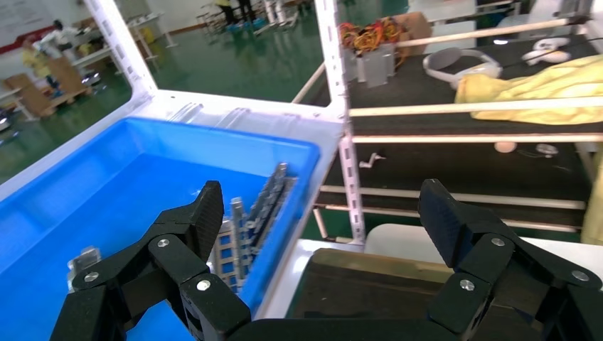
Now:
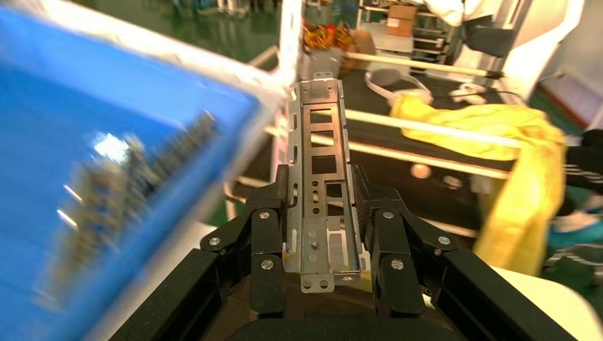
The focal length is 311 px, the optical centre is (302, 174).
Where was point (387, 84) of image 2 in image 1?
[448, 64]
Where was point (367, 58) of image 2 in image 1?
[422, 42]
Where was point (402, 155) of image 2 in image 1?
[476, 138]
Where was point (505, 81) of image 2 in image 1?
[595, 24]
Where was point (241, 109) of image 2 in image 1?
[306, 154]
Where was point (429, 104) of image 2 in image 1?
[498, 76]
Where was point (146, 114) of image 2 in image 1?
[237, 169]
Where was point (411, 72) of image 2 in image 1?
[475, 43]
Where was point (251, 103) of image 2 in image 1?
[313, 148]
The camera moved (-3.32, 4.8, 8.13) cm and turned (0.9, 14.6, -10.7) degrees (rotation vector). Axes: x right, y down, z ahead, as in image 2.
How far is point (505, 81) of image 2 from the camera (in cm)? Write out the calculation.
Same point in image 1: (595, 24)
Lens distortion: small
Without the rotation = (595, 24) rotated by (-0.9, -14.6, 10.7) degrees = (488, 96)
Shift in x = 488 - 505 = -17 px
Pixels from centre = 488 - 302 = 186 px
Depth = (focal length × move right - pixels from centre × move ahead) / shift = (311 × (-3.32) - 186 × 8.13) / (-17) = (-1032.52 - 1512.18) / (-17) = -2544.7 / (-17) = 149.7 cm
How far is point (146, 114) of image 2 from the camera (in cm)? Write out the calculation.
Same point in image 1: (237, 169)
Lens distortion: small
Without the rotation = (237, 169) rotated by (-0.9, -14.6, 10.7) degrees = (150, 153)
Shift in y = 153 - 114 = 39 px
Pixels from centre = 153 - 174 = -21 px
Depth = (focal length × move down - pixels from centre × move ahead) / shift = (311 × 4.8 - (-21) × 8.13) / 39 = (1492.8 - (-170.73)) / 39 = 1663.53 / 39 = 42.7 cm
